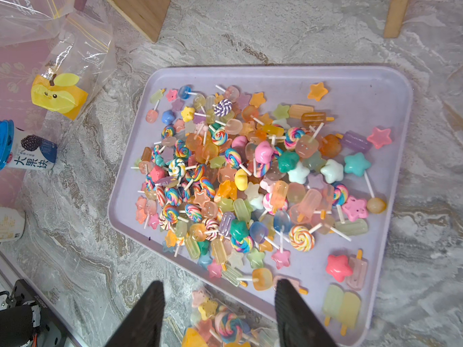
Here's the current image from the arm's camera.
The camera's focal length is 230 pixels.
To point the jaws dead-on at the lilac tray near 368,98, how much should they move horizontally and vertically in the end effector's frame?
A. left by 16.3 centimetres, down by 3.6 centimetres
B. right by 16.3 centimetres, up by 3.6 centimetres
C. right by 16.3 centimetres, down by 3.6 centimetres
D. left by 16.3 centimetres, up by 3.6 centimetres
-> B.
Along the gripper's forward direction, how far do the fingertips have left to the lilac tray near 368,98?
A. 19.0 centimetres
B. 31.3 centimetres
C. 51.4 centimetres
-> A.
